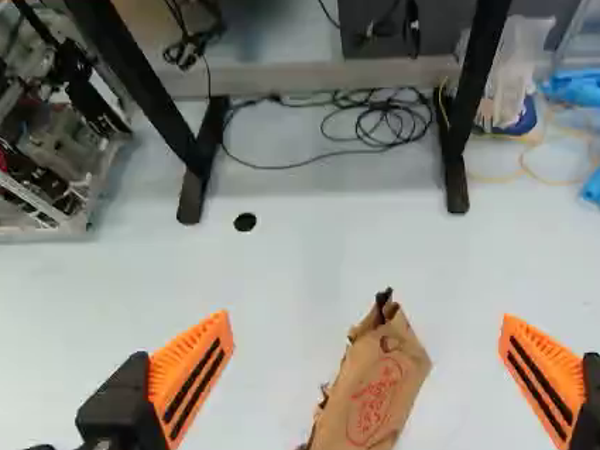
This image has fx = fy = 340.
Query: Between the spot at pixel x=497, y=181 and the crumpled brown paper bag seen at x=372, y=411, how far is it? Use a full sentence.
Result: The segment joining the crumpled brown paper bag seen at x=372, y=411 and the spot at pixel x=497, y=181 has a length of 0.860 metres.
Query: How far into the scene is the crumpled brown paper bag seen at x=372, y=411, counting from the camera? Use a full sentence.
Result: From the viewpoint of this photo, the crumpled brown paper bag seen at x=372, y=411 is 0.655 metres away.
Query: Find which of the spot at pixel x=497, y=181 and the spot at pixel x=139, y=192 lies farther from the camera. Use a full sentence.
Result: Out of the spot at pixel x=497, y=181 and the spot at pixel x=139, y=192, the one further from the camera is the spot at pixel x=139, y=192.
